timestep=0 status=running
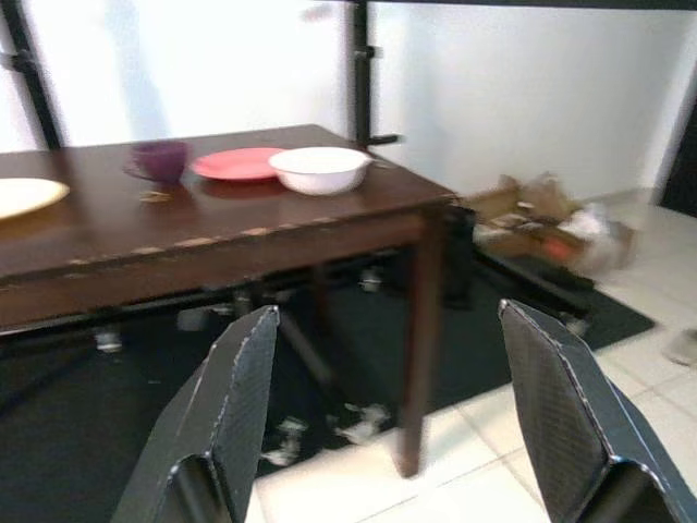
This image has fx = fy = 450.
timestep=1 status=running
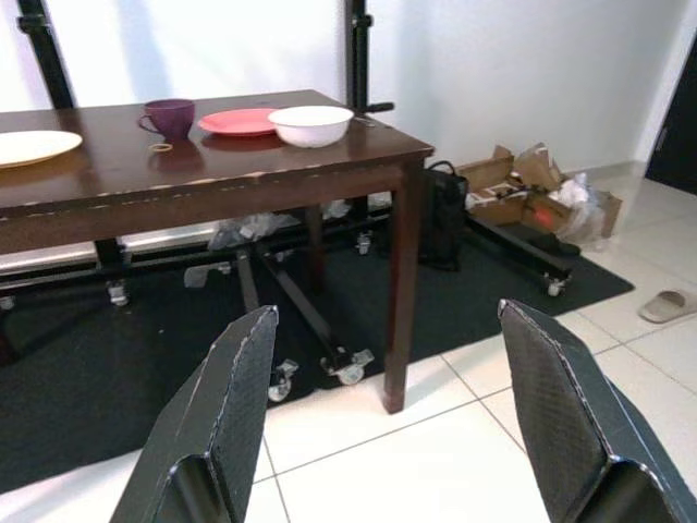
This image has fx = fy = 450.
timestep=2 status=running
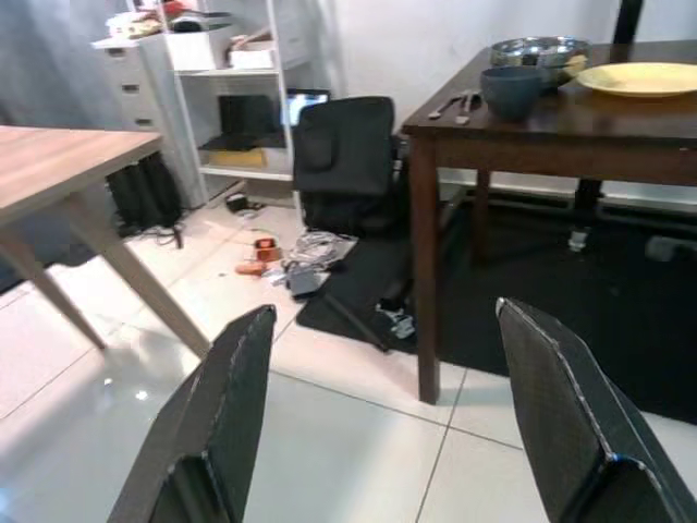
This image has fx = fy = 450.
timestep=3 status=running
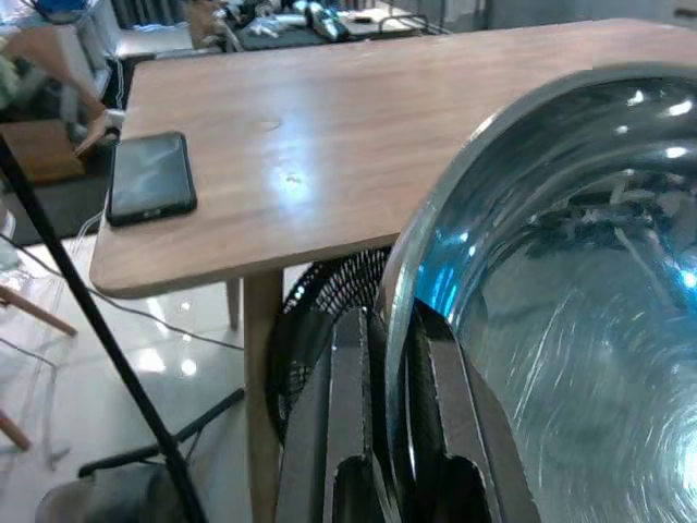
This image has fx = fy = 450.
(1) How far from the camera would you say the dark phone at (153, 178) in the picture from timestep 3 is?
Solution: About 39.5 cm
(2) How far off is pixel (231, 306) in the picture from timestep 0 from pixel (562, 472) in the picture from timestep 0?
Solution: About 136.1 cm
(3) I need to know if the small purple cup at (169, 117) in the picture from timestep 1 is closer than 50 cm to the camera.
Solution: No
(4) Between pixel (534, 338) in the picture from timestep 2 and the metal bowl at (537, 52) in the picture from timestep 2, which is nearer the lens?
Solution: Pixel (534, 338) in the picture from timestep 2
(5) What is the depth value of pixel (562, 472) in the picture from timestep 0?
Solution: About 7.6 cm
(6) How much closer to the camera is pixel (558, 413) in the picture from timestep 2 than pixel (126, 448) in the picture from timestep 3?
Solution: 86.2 cm
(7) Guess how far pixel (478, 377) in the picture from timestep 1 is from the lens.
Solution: About 111.4 cm
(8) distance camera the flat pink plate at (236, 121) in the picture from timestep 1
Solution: About 88.6 cm
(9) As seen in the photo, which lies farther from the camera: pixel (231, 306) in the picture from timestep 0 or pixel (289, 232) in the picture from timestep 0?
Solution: Pixel (231, 306) in the picture from timestep 0
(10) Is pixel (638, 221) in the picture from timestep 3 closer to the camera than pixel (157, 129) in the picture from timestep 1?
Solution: Yes
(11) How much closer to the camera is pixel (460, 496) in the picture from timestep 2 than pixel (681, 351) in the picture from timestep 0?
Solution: 43.6 cm
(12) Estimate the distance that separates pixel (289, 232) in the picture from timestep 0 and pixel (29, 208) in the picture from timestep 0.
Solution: About 36.5 cm
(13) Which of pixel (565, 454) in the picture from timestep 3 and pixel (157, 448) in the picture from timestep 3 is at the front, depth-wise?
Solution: Pixel (565, 454) in the picture from timestep 3
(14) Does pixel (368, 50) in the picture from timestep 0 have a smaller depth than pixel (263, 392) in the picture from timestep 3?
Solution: No
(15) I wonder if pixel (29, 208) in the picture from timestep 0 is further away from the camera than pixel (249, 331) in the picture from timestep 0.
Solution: Yes
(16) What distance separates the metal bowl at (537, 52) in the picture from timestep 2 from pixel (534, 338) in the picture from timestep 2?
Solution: About 78.1 cm
